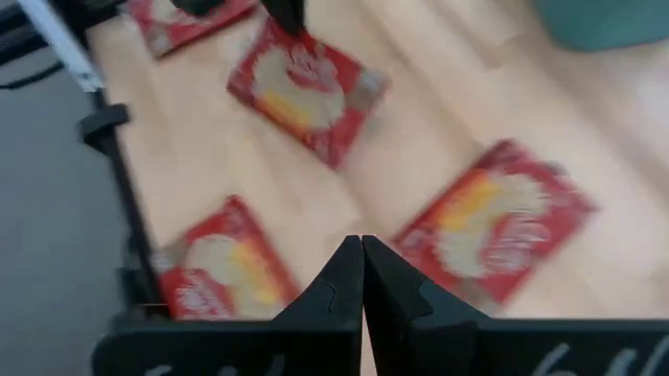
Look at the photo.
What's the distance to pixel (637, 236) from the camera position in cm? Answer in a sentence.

It's roughly 29.7 centimeters from the lens.

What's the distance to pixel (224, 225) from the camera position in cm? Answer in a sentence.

It's roughly 31.8 centimeters from the lens.

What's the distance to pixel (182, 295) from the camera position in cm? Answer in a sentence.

It's roughly 29.9 centimeters from the lens.

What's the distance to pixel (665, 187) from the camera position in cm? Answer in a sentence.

It's roughly 31.0 centimeters from the lens.

